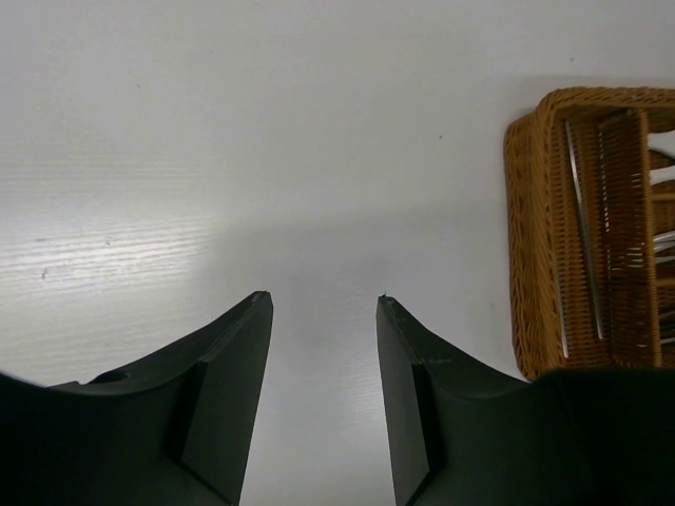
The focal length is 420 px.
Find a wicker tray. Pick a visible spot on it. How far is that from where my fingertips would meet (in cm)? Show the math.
Where the fingertips would meet: pixel (320, 303), depth ~ 14.9 cm
Wicker tray: pixel (610, 120), depth ~ 41.9 cm
Ahead = object depth - fingertip depth = 41.9 - 14.9 = 27.0 cm
Right of the fingertips ~ 28.5 cm
Down from the fingertips ~ -15.6 cm
Straight-line distance = sqrt(ahead**2 + right**2 + down**2) = sqrt(27.0**2 + 28.5**2 + (-15.6)**2) = 42.2 cm
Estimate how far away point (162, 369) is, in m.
0.08
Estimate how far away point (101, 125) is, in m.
0.32
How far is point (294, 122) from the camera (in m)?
0.36
